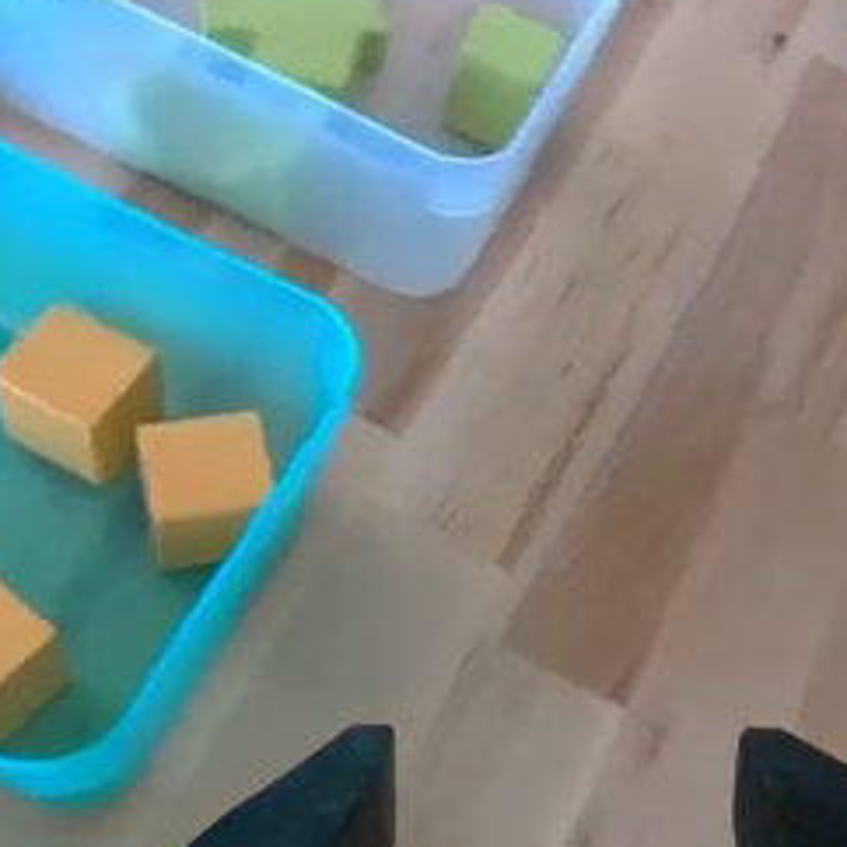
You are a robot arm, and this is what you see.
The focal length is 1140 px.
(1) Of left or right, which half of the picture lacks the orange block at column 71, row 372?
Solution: right
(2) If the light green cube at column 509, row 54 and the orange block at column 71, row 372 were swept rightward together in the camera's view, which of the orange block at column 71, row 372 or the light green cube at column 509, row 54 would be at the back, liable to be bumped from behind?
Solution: the orange block
